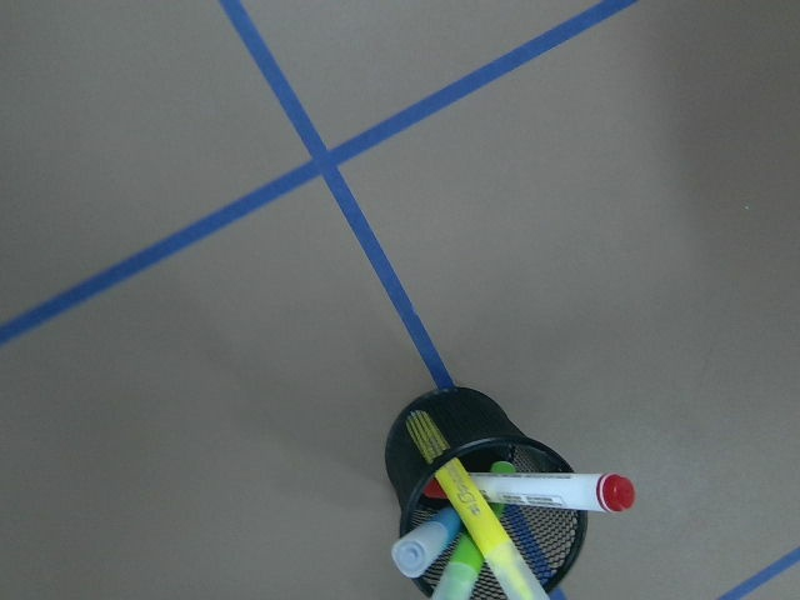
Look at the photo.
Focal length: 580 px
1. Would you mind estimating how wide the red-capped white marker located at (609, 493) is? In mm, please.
Close to 13 millimeters.
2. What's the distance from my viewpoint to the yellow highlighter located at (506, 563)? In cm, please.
Estimated at 24.8 centimeters.
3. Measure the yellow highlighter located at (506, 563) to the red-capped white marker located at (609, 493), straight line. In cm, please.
About 5.8 centimeters apart.
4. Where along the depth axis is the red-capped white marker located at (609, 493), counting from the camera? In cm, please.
It's about 22.2 centimeters away.
